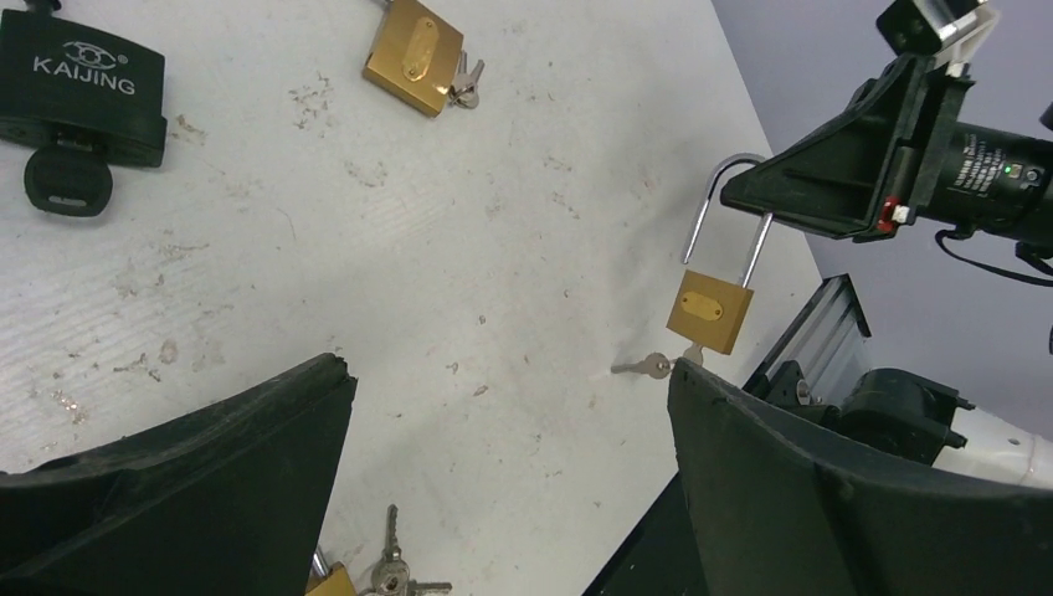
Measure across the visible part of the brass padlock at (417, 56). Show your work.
True size ≈ 5.2 cm
Endpoints: (375, 38), (455, 72)
Size in the image = √((455 - 375)² + (72 - 38)²) = 87 px
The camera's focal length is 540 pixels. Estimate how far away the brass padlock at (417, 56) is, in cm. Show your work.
Distance = focal length · true size / size in the image = 540 · 5.2 / 87 = 32.3 cm
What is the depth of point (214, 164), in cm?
26.1
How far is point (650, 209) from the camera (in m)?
0.473
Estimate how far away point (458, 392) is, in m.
0.325
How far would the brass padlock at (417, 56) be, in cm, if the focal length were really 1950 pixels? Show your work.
Distance = focal length · true size / size in the image = 1950 · 5.2 / 87 = 116.6 cm
